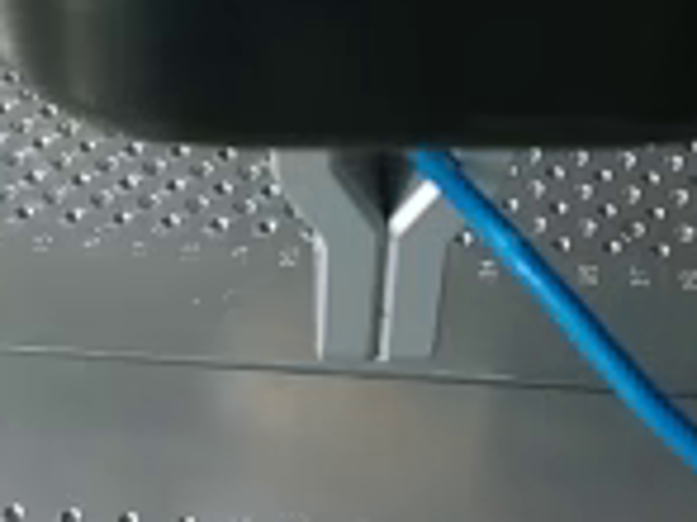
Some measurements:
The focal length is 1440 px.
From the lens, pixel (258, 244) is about 22.8 inches away.
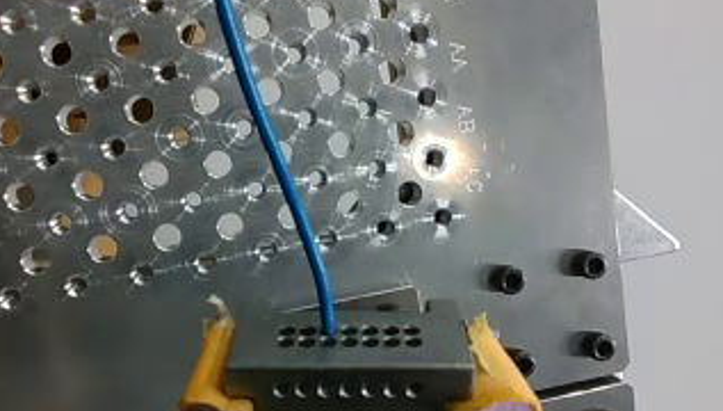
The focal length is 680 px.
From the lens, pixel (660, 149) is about 11.1 inches away.
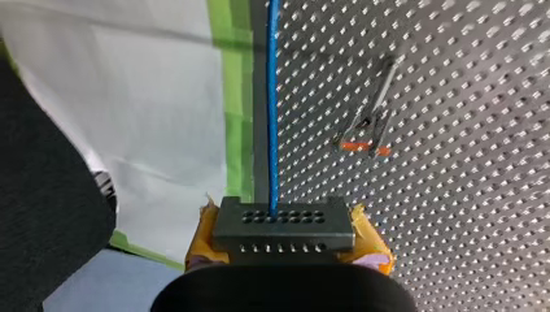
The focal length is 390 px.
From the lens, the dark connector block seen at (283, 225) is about 4.9 inches away.
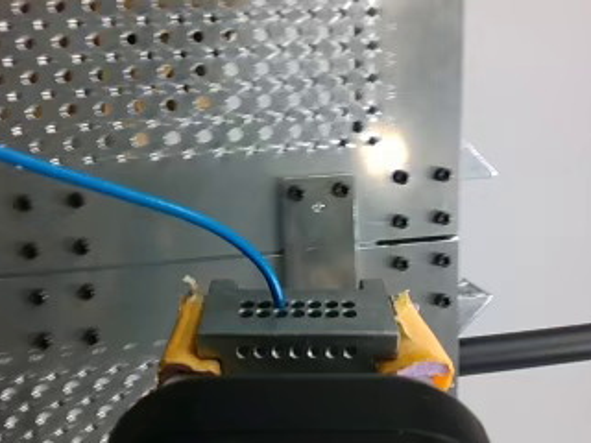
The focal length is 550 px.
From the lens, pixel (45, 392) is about 14.5 inches away.
